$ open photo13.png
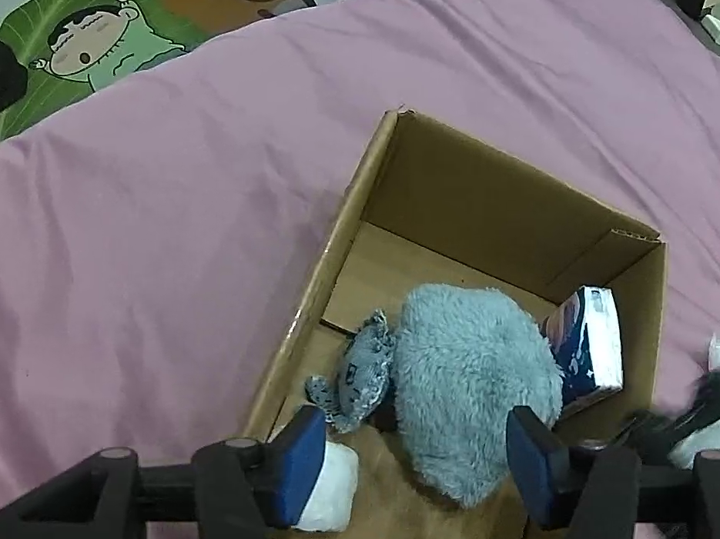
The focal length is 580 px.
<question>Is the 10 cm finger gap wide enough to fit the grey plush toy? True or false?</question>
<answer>True.</answer>
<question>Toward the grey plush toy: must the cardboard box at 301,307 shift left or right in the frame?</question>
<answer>right</answer>
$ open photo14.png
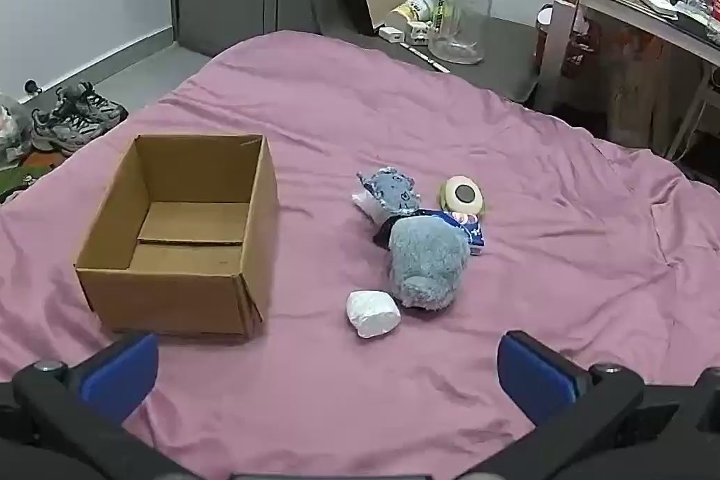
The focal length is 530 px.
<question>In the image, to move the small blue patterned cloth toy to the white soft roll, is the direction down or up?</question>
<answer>down</answer>
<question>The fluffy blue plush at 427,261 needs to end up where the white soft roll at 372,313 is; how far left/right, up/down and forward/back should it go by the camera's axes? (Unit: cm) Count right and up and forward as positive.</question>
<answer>(-5.2, -4.4, -1.6)</answer>
